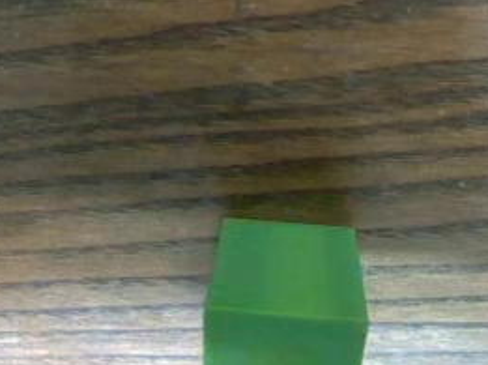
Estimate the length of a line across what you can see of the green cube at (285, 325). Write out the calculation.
True size ≈ 2.5 cm
Edges: (205, 319), (365, 331)
Size in pixels = √((365 − 205)² + (331 − 319)²) = 160 px
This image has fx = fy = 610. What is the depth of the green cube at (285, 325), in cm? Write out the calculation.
Distance from the camera = focal length × true size / size in pixels = 610 × 2.5 / 160 = 9.5 cm
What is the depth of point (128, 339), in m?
0.133
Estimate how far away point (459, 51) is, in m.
0.104
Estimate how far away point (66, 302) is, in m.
0.130
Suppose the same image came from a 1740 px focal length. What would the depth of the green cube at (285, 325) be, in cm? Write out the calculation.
Distance from the camera = focal length × true size / size in pixels = 1740 × 2.5 / 160 = 27.2 cm
